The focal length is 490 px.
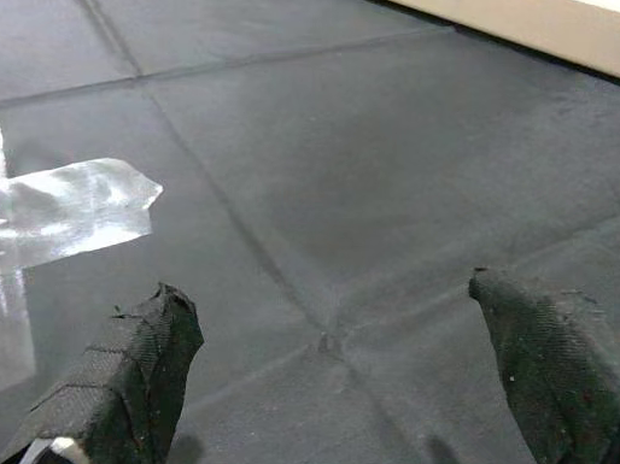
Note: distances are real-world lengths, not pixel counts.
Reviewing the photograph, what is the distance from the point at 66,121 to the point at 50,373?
17.1 centimetres

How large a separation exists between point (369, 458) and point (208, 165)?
0.556 ft

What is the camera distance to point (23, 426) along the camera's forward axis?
63mm

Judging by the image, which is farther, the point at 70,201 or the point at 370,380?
the point at 70,201

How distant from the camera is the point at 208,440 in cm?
15.0

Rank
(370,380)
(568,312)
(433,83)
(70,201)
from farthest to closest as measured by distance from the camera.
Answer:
1. (433,83)
2. (70,201)
3. (370,380)
4. (568,312)

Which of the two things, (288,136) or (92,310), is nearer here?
(92,310)

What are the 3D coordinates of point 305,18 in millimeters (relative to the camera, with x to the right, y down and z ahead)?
(-4, -183, 419)

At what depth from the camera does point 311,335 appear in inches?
7.15

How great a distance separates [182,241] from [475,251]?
0.13m

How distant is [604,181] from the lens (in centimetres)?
26.5

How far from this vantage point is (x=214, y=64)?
1.137 ft

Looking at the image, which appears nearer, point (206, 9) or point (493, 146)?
point (493, 146)

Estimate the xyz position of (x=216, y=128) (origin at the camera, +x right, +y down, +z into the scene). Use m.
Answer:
(-0.055, -0.061, 0.287)

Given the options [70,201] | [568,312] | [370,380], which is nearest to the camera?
[568,312]

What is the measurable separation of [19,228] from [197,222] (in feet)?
0.26

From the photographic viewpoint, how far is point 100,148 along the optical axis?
265 mm

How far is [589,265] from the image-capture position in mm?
216

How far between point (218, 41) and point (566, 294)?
35.4 cm

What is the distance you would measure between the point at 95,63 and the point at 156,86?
5.7cm

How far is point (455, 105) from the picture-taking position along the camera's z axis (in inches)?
12.63

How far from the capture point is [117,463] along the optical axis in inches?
2.61

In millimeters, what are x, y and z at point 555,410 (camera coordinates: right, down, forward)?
(39, 28, 75)
